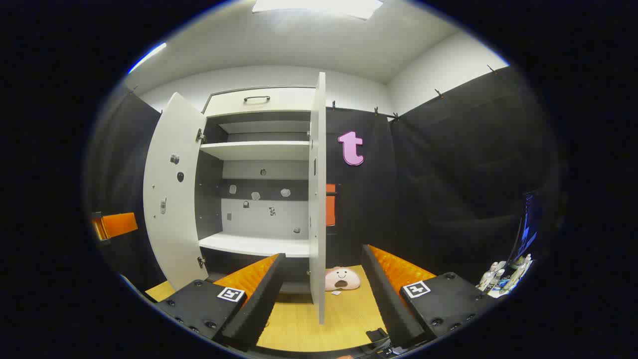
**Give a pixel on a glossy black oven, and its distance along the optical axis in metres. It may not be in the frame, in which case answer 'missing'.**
missing

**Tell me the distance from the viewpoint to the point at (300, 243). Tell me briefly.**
About 0.707 meters.

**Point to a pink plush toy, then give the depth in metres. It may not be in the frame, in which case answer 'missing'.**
(342, 278), 0.728 meters

